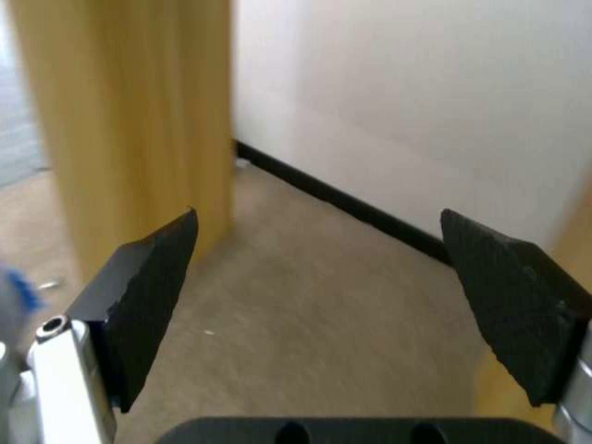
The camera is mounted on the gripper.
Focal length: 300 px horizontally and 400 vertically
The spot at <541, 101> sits 665 millimeters from the camera.
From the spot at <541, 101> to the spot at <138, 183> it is 870 millimeters.
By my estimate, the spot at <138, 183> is 573 millimeters from the camera.
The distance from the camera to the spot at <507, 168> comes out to 740 millimeters.
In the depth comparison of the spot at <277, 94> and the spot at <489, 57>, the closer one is the spot at <489, 57>.
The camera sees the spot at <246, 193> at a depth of 1035 millimeters.
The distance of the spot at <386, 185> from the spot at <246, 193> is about 463 millimeters.
